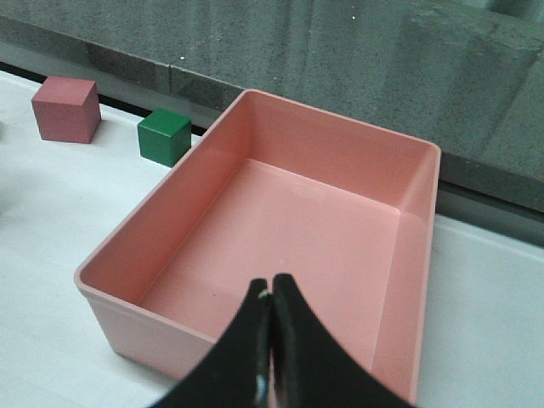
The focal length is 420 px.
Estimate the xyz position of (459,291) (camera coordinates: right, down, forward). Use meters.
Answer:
(0.203, 0.105, 0.451)

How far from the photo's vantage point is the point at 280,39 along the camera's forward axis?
0.647 meters

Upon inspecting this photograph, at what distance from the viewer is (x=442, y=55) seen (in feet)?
2.270

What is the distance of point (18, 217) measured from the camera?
1.464ft

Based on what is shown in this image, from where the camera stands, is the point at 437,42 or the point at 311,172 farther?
the point at 437,42

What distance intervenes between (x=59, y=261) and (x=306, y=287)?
9.62 inches

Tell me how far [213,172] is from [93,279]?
19.4 centimetres

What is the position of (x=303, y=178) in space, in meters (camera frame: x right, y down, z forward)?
(0.044, -0.021, 0.548)

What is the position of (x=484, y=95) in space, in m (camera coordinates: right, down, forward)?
(0.308, -0.141, 0.602)

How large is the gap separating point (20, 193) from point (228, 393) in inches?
19.33

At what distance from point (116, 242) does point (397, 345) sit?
23.2cm

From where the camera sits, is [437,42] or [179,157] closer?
[179,157]

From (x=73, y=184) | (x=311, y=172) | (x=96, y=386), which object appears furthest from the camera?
(x=311, y=172)

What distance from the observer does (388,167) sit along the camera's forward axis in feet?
1.639

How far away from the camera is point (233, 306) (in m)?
0.393

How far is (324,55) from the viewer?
24.74 inches

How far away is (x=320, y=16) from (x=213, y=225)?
47.3 cm

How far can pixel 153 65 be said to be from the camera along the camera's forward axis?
0.539 metres

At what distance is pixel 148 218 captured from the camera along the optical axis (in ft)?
1.170

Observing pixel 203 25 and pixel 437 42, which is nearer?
pixel 203 25

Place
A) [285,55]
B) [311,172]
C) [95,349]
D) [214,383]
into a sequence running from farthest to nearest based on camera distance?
[285,55]
[311,172]
[95,349]
[214,383]

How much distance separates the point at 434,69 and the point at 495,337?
0.407 m

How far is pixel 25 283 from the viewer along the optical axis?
389mm
